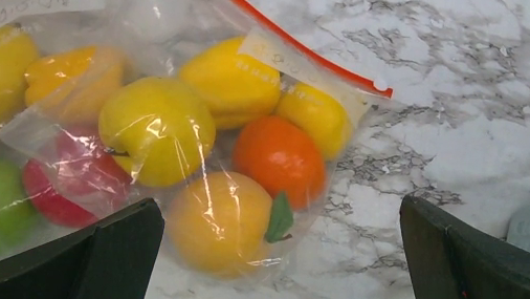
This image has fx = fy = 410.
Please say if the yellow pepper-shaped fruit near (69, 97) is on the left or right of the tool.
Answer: The answer is left.
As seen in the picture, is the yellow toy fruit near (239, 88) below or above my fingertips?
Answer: In the picture, the yellow toy fruit near (239, 88) is above the fingertips.
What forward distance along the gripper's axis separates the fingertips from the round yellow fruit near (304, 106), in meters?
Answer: About 0.175 meters along the axis.
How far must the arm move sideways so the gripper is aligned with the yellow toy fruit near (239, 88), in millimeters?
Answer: Close to 41 millimeters to the left.
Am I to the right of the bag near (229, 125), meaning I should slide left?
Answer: Yep
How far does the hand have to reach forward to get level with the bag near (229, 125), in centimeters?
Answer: 16.0 centimeters along the approach axis.
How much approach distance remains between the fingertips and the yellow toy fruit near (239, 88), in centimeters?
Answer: Around 17.4 centimeters forward.
